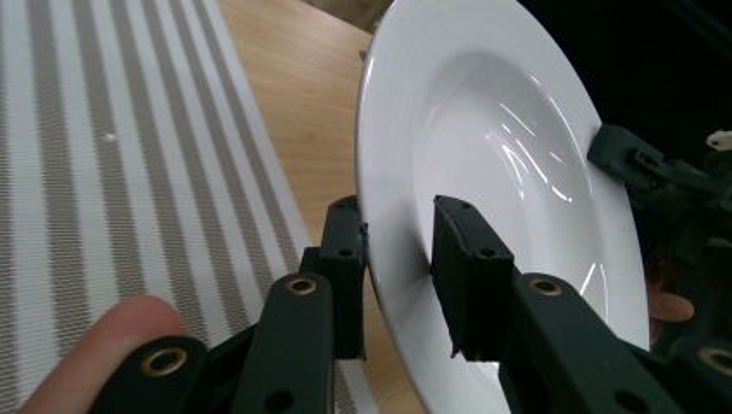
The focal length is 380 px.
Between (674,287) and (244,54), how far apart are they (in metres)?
0.375

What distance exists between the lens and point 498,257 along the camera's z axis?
7.4 cm

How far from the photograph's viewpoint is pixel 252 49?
35.0 centimetres

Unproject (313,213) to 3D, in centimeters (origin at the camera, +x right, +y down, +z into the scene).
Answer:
(-3.9, 0.4, 27.8)

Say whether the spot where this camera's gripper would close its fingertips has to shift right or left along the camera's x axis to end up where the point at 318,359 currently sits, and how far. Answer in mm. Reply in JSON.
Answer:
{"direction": "left", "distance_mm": 16}

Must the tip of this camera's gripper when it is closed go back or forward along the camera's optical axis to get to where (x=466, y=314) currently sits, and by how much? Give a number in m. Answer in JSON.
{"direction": "back", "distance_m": 0.036}

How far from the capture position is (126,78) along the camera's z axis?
0.778ft

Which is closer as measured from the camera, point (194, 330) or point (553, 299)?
point (553, 299)

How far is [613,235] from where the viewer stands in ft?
0.682

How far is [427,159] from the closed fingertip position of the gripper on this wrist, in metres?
0.057

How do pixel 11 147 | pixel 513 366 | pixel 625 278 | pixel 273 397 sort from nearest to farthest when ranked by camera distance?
pixel 273 397 < pixel 513 366 < pixel 11 147 < pixel 625 278

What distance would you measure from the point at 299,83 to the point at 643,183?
29.3 cm

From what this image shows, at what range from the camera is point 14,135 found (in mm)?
176

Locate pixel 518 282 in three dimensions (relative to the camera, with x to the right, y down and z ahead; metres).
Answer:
(0.030, 0.015, 0.073)

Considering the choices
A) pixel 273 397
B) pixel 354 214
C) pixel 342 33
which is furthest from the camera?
pixel 342 33

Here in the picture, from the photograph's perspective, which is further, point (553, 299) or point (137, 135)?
point (137, 135)

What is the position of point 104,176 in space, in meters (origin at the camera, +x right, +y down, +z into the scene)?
(-0.136, -0.016, 0.193)

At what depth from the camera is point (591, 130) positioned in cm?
21.8

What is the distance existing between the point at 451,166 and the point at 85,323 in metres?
0.169

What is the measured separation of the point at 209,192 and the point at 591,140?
229 mm

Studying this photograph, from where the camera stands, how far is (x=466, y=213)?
9.3cm

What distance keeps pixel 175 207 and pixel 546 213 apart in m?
0.205

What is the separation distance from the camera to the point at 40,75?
20.1 cm

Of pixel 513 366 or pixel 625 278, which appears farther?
pixel 625 278

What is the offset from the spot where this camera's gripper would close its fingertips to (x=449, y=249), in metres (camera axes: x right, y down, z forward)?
(0.010, 0.002, -0.025)

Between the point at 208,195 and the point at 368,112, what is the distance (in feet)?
0.523

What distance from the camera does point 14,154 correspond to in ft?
0.564
